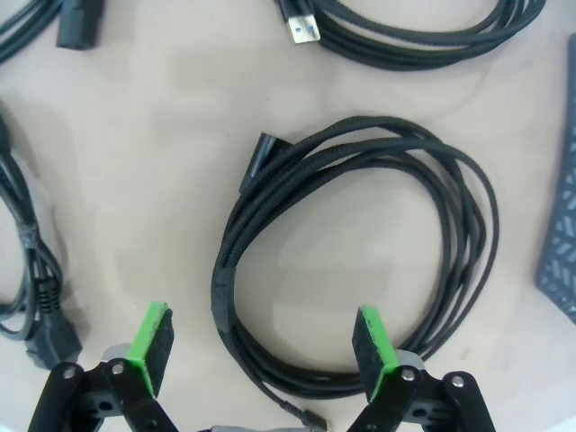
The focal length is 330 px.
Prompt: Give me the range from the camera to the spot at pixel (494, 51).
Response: 14.2 centimetres.

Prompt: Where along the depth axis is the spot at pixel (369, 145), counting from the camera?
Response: 14.0 centimetres.

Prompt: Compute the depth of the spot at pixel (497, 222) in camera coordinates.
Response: 17.3 centimetres.

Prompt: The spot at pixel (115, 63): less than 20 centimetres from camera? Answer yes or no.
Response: Yes.

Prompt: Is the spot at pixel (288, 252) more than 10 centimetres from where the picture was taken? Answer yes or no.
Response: Yes.

